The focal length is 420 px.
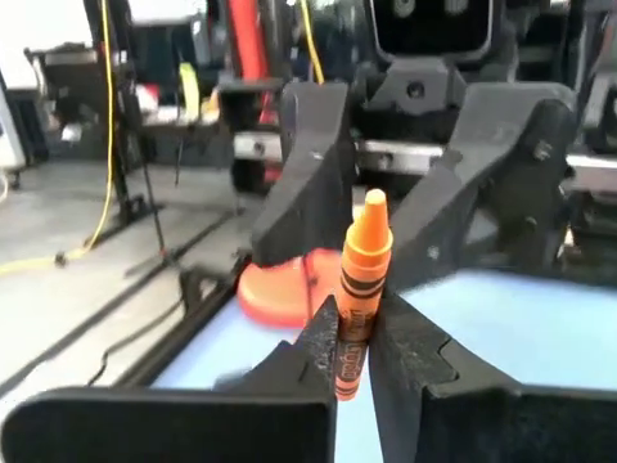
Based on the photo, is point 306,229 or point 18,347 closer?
point 306,229

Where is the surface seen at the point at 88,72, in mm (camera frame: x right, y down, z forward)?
(-1131, -813, 2092)

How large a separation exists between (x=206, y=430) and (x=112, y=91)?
2417 mm

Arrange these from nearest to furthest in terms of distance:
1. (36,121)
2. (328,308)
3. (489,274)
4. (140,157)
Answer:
(328,308)
(489,274)
(140,157)
(36,121)

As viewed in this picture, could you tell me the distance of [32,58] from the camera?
216.8 centimetres

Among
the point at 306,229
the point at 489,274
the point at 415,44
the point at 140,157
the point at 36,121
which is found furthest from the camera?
the point at 36,121

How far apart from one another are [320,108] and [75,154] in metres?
4.890

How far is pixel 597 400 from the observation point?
0.114 ft

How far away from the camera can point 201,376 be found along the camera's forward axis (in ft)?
1.338

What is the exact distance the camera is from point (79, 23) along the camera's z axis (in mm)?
3295

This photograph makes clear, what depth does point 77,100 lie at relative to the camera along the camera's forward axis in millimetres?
2192

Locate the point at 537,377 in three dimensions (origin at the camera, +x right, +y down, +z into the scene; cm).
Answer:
(21.3, 13.6, 39.0)

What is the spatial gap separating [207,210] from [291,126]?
3.109m

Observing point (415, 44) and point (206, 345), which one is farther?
point (206, 345)

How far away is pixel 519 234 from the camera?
0.141 metres

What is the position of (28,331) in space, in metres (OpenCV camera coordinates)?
(-1.315, 0.468, 1.896)

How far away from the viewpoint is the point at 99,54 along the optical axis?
2.045m

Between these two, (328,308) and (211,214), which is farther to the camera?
(211,214)

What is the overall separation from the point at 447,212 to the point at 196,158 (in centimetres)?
406.4

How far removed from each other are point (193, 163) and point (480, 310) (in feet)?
12.458

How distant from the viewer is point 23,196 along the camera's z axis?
3742 mm

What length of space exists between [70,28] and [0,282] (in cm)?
219.2

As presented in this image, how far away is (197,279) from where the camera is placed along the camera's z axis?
0.544m
